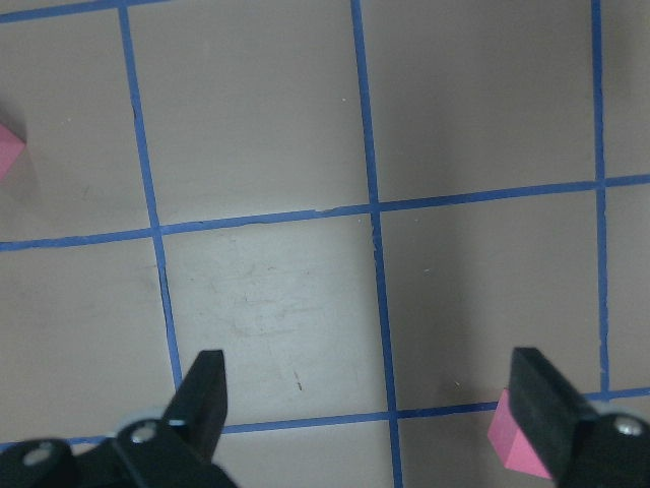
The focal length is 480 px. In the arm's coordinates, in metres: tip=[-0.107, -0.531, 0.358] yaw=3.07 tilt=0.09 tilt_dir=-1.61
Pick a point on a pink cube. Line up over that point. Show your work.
Pink cube: at (511, 444)
Going straight down, the gripper lands at: (353, 240)
Gap right in the image ≈ 0.158 m
Gap up in the image ≈ -0.207 m
Image right, in the arm's axes = (cos(yaw), sin(yaw)) = (cos(3.07), sin(3.07)) = (-0.997, 0.072)
Image up, in the arm's axes = (-sin(yaw), cos(yaw)) = (-0.072, -0.997)
Move = gap right × image right + gap up × image up = 0.158 × (-0.997, 0.072) + (-0.207) × (-0.072, -0.997) = (-0.143, 0.218) m
Target = tip + move = (-0.107, -0.531) + (-0.143, 0.218) = (-0.250, -0.313) m
Length of the move = √((-0.143)² + 0.218²) = 0.261 m
Lined up before moving (within 0.02 m)? 0.261 ≥ 0.02, so no
